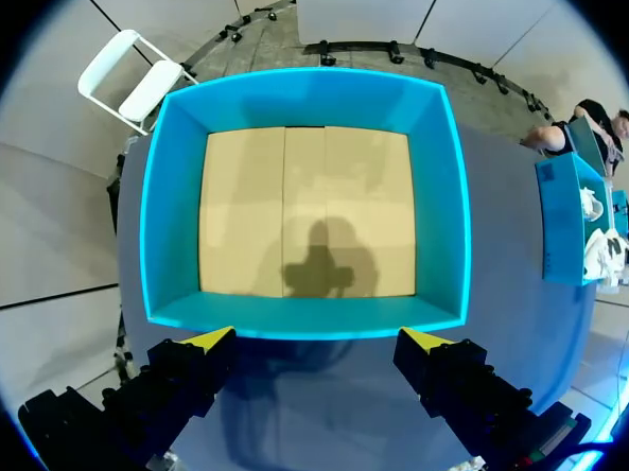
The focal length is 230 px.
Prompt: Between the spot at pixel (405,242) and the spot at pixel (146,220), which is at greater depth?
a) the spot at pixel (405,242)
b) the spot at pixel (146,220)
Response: a

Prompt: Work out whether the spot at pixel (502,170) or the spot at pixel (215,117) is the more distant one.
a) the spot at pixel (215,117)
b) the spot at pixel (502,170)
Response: b

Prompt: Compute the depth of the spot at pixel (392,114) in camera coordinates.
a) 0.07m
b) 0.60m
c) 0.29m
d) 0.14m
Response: c

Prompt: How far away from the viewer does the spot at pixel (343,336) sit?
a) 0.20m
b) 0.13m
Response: a

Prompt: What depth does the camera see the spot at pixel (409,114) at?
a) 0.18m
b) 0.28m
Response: b

